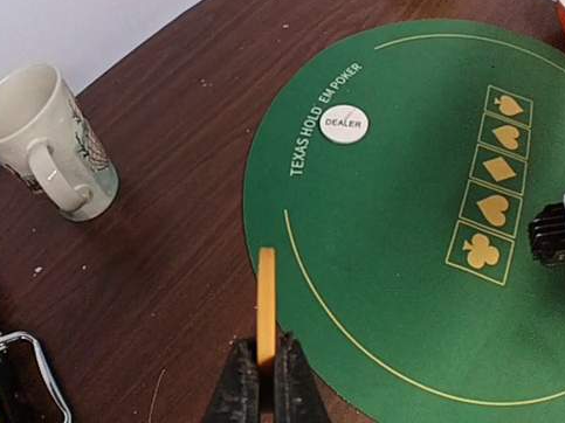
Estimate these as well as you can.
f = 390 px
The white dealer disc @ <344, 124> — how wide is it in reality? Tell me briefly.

Maybe 1.9 inches.

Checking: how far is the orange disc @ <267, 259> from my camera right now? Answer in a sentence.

It's 4.0 inches away.

